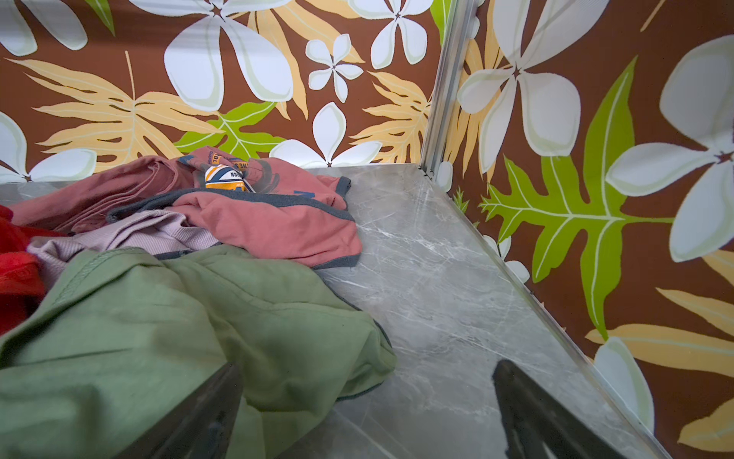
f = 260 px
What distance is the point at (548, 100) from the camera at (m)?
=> Approximately 0.308 metres
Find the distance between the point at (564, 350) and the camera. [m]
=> Approximately 0.251 metres
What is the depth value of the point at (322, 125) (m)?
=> Approximately 0.496 metres
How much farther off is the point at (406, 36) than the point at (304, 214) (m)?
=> Approximately 0.164 metres
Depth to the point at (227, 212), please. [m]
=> Approximately 0.252 metres
